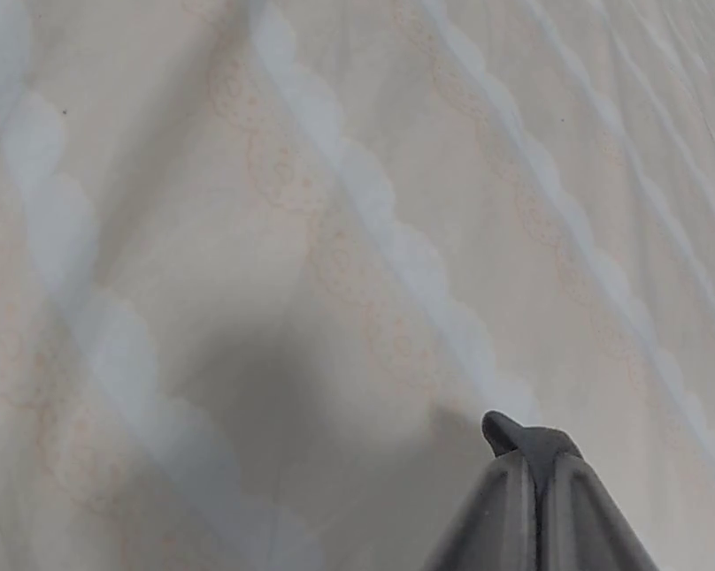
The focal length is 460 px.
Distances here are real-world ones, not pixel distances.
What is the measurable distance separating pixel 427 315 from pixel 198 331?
63 millimetres

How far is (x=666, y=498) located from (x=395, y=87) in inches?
7.89

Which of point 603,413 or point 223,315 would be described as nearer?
point 223,315

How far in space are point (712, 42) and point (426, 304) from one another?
0.507 m

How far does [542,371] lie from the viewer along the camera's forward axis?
150 mm

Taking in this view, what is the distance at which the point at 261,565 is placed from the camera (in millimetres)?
105

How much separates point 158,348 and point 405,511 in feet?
0.241

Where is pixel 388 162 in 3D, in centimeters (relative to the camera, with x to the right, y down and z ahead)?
(0.9, -3.9, 14.5)

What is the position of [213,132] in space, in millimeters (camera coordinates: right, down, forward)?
(-40, -39, 124)

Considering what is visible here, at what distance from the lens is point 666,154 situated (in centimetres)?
22.9

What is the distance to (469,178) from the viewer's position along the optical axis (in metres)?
0.157

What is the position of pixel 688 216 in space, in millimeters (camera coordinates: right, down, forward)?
(194, -39, 222)

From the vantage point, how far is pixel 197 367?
11.1 cm

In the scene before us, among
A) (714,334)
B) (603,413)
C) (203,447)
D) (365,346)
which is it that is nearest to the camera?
(203,447)

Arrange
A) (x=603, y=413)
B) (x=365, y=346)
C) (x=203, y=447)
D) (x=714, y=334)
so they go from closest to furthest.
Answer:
(x=203, y=447) → (x=365, y=346) → (x=603, y=413) → (x=714, y=334)

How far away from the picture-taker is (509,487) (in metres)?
0.079

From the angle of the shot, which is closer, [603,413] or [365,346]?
[365,346]

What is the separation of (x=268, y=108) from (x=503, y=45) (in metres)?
0.119

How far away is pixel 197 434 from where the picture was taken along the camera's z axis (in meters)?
0.108

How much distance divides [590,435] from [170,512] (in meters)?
0.135

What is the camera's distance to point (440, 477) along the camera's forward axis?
0.127 m

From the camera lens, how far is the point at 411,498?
123mm

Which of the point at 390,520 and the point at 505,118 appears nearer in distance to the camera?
the point at 390,520
